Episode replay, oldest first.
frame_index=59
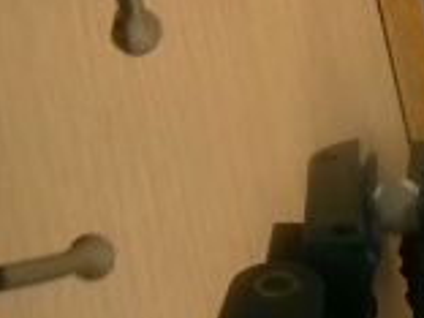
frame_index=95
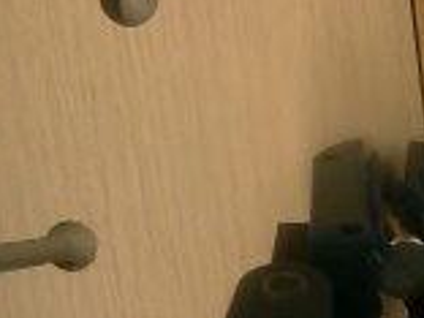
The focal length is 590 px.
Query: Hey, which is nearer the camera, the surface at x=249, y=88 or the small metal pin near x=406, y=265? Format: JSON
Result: {"result": "small metal pin near x=406, y=265"}
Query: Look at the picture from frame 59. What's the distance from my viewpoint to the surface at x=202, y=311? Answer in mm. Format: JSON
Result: {"result_mm": 128}
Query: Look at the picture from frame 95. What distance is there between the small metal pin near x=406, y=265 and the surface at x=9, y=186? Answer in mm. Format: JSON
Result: {"result_mm": 91}
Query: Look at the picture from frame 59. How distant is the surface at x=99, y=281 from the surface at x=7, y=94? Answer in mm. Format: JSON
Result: {"result_mm": 48}
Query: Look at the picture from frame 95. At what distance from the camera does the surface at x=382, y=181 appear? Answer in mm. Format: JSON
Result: {"result_mm": 113}
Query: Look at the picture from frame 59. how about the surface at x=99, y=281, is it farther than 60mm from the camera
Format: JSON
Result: {"result": true}
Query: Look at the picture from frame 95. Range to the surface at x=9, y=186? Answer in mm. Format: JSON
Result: {"result_mm": 137}
